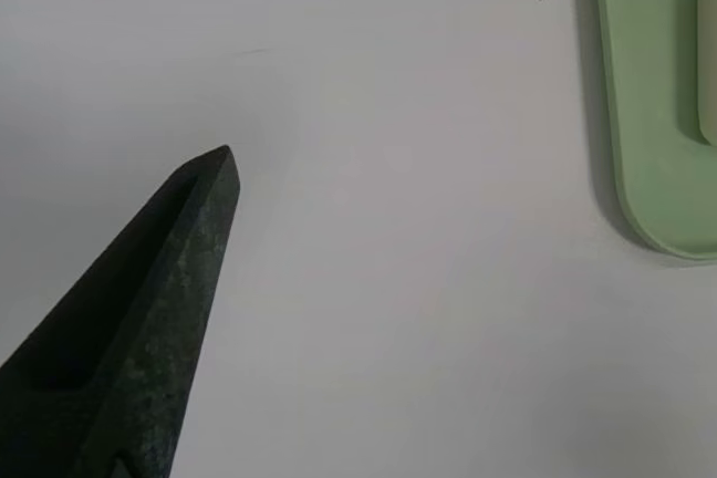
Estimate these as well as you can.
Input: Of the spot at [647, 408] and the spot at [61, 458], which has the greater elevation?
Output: spot at [61, 458]
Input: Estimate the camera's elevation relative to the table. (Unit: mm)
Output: 280
